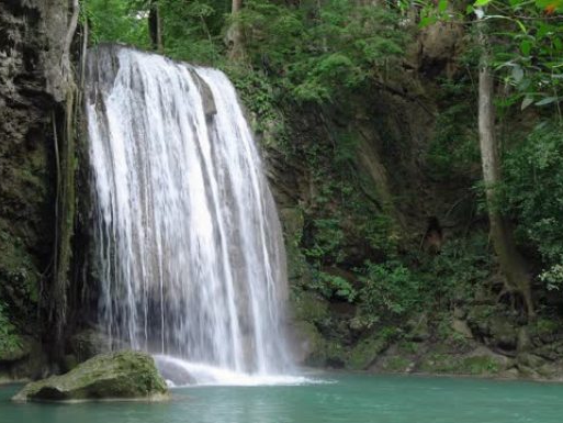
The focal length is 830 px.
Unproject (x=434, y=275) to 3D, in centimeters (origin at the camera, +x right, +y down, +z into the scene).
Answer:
(332, 139, 1808)

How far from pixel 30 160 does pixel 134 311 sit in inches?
120

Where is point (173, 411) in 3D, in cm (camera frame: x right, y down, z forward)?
(-112, 208, 861)

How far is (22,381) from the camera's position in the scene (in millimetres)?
12844

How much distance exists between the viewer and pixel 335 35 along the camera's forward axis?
1892 centimetres

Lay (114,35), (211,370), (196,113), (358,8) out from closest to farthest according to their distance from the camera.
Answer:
(211,370), (196,113), (358,8), (114,35)

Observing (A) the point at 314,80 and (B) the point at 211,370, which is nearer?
(B) the point at 211,370

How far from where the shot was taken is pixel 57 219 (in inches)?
519

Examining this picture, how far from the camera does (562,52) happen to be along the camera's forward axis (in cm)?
352

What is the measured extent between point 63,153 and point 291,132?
6.06 meters

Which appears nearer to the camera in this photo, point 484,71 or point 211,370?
point 211,370

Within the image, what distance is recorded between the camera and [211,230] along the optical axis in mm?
14738

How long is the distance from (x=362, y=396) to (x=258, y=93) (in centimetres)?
874

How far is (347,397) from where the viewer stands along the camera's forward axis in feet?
35.4

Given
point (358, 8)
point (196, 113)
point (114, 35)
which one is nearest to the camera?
point (196, 113)

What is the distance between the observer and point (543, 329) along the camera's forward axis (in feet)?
51.3

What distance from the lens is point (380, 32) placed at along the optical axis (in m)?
19.1

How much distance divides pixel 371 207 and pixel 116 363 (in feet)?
32.6

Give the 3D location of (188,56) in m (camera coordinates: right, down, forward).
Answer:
(-2.21, -3.66, 19.56)

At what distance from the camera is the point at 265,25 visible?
1957 centimetres

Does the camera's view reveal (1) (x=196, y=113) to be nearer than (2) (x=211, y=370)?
No

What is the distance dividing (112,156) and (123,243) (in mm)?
1641

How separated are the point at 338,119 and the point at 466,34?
3414 millimetres
